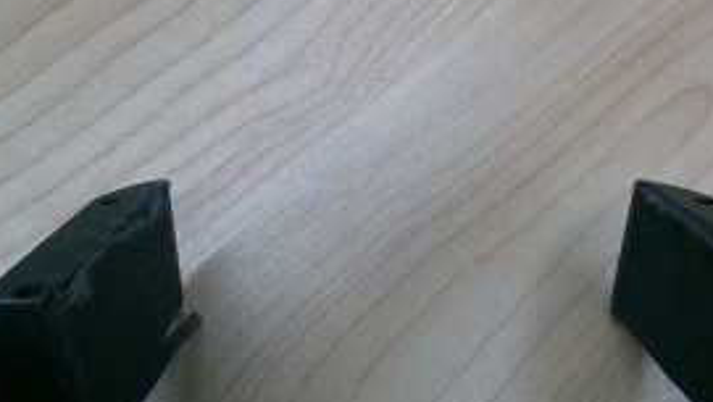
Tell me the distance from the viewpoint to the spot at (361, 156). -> roughly 114 millimeters
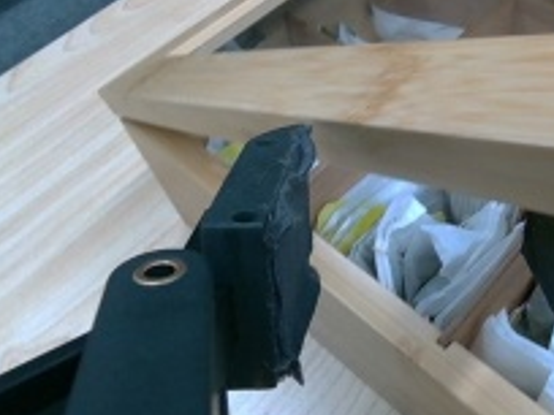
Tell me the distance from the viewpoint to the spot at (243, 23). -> roughly 250 millimeters
